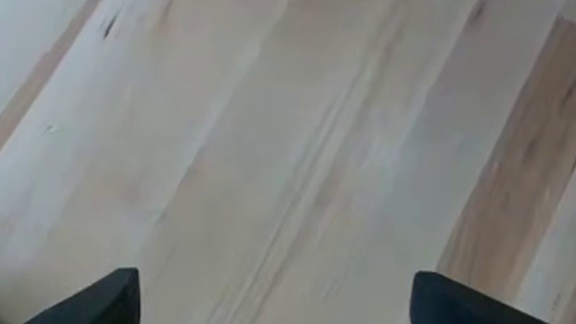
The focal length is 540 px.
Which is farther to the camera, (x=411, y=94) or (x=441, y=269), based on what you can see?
(x=411, y=94)

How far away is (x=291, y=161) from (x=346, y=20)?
0.287ft

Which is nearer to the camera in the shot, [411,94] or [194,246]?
[194,246]

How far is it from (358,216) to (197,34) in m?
0.131

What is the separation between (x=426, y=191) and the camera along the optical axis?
29.6cm

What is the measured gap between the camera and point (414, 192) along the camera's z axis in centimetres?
29.5

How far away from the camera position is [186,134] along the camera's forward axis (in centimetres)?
28.4

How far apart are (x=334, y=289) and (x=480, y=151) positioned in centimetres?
11.1

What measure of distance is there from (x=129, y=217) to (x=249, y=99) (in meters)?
0.090

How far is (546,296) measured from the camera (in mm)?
292

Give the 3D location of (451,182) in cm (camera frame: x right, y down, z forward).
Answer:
(8.7, 1.2, 29.9)

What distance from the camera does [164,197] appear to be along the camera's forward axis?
0.275 meters

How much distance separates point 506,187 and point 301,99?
0.396ft

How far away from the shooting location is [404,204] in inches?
11.52

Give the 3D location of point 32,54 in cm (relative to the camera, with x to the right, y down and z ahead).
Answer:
(-13.7, -5.8, 28.3)

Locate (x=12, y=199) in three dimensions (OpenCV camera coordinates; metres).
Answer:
(-0.141, 0.019, 0.263)

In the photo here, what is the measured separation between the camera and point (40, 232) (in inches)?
10.28

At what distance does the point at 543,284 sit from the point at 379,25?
0.165m

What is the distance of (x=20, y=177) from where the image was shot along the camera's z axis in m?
0.266

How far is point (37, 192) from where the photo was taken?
0.266m

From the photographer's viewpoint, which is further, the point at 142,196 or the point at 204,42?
the point at 204,42
